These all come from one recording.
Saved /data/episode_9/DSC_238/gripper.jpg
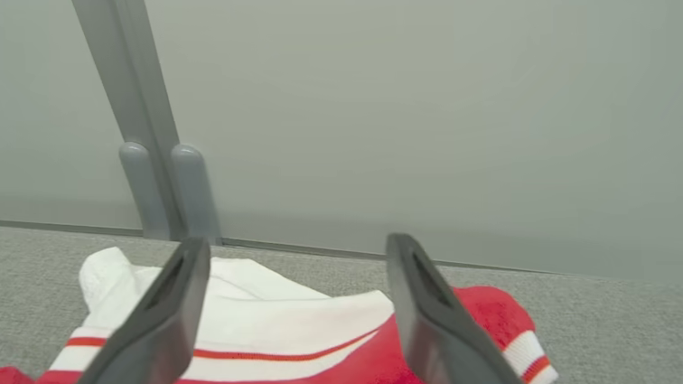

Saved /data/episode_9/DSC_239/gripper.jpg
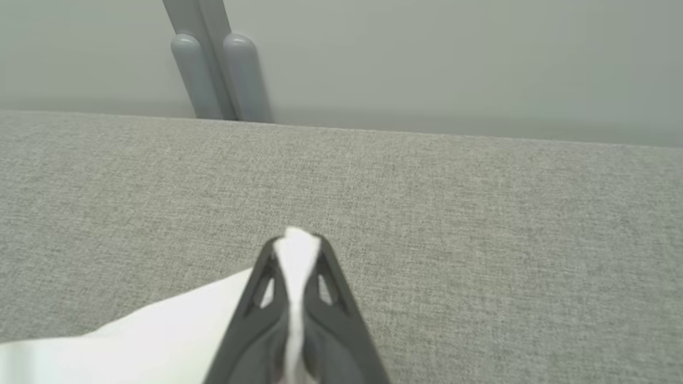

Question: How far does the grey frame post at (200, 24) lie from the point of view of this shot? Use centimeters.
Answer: 50.4

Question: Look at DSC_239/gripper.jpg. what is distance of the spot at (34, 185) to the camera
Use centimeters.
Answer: 21.5

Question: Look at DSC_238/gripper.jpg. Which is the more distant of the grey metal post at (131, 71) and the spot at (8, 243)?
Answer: grey metal post at (131, 71)

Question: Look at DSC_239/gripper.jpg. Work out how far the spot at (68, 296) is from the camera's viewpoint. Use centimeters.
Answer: 16.9

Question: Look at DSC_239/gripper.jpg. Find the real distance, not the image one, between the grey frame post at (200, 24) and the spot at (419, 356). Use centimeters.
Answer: 47.0

